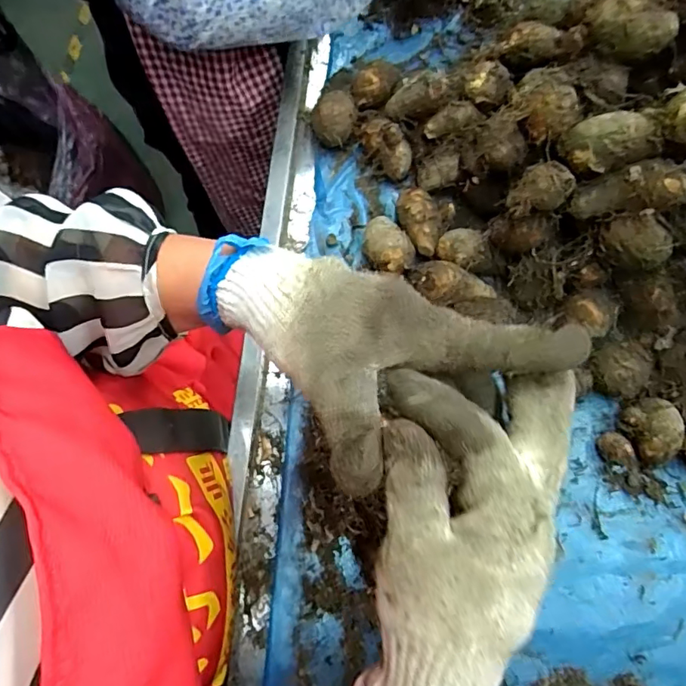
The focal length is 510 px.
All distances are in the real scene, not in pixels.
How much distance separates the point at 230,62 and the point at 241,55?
1.5 centimetres

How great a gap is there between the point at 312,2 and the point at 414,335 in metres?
0.361

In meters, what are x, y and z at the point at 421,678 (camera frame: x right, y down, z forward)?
(0.032, 0.135, 0.205)

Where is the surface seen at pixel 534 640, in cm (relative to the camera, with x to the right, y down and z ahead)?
(15.0, 23.2, 39.7)

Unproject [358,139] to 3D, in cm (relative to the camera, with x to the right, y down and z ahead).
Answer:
(1.6, -20.7, 51.6)

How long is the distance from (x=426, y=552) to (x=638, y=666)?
311mm

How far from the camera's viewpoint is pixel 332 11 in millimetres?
467

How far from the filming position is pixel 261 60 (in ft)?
1.805

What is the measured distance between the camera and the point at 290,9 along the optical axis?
43.7 cm

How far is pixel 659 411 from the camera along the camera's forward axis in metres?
0.418

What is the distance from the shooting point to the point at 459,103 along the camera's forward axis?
473 millimetres

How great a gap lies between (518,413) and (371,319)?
0.084m

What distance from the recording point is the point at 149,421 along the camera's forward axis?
0.324 m

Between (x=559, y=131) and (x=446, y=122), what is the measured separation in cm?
12.0

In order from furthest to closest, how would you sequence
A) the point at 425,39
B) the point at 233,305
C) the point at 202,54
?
the point at 425,39, the point at 202,54, the point at 233,305

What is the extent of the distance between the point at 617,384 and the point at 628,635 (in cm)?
19.6

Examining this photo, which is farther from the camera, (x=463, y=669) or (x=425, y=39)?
(x=425, y=39)

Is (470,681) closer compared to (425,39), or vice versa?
(470,681)

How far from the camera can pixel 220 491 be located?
357mm

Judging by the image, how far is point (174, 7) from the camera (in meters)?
0.400

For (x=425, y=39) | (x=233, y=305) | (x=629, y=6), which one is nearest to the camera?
(x=233, y=305)

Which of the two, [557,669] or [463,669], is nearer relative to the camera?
[463,669]

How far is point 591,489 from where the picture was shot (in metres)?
0.430
